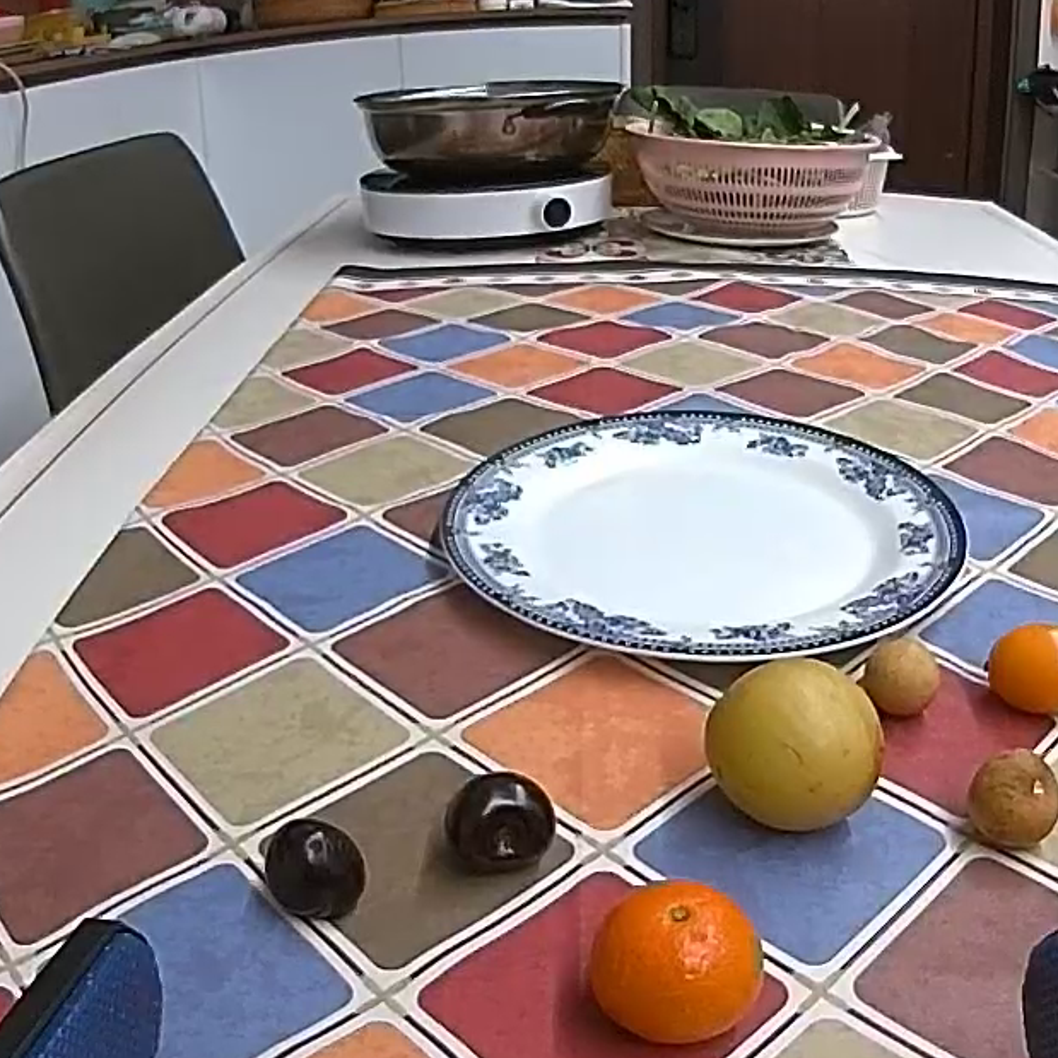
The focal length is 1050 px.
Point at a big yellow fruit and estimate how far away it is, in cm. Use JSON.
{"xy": [797, 739], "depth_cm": 27.6}
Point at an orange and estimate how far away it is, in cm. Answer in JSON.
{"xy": [674, 969], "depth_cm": 22.4}
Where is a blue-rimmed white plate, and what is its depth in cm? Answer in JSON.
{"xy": [655, 530], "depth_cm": 44.9}
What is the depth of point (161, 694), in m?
0.359
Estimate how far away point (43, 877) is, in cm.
28.0
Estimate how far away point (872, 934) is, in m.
0.265
